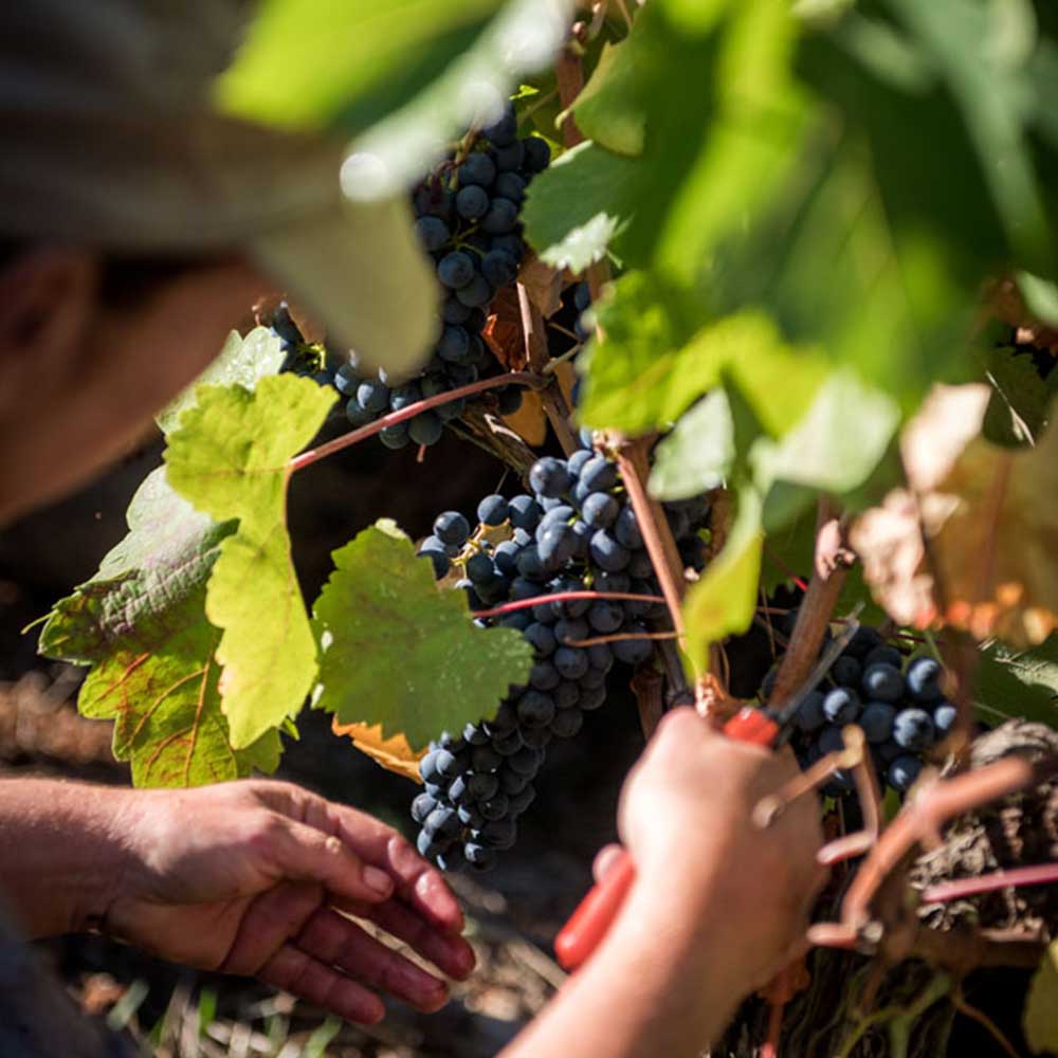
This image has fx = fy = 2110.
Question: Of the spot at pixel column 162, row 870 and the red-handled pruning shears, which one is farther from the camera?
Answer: The spot at pixel column 162, row 870.

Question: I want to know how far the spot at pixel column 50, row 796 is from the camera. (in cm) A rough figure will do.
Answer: 112 centimetres.

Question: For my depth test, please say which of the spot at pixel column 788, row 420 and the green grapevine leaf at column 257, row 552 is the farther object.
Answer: The green grapevine leaf at column 257, row 552.

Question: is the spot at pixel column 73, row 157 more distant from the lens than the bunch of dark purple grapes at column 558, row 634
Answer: No.

